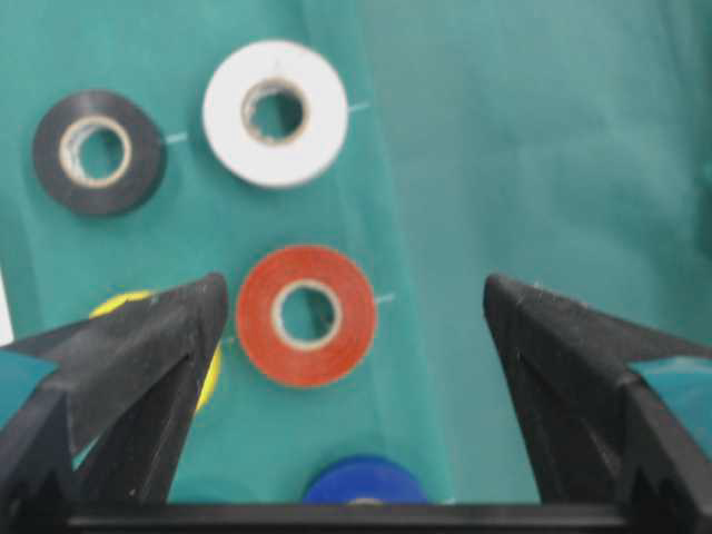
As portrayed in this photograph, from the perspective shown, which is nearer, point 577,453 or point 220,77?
point 577,453

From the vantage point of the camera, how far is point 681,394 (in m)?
0.09

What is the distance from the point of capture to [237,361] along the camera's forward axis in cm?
39.9

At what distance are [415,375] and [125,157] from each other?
20.0cm

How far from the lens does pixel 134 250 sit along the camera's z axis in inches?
15.72

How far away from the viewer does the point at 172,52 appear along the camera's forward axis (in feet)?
1.32

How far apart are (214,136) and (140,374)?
0.28 meters

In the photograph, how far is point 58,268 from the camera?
0.40 meters

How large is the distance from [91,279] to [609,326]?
0.34m

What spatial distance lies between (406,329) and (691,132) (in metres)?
0.20

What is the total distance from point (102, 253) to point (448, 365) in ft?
0.68

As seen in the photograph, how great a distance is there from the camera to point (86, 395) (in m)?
0.10

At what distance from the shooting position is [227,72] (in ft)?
1.26

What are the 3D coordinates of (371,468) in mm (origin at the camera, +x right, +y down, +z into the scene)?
(14, 111, 381)

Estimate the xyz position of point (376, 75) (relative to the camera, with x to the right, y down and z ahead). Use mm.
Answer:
(18, -108, 407)

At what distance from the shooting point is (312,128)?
1.254 feet

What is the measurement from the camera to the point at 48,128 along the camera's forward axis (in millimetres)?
381

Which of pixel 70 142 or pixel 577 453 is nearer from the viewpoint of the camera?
pixel 577 453

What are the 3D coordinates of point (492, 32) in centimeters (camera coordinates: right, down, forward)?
(8.6, -13.4, 41.2)

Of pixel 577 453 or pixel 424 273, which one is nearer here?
pixel 577 453
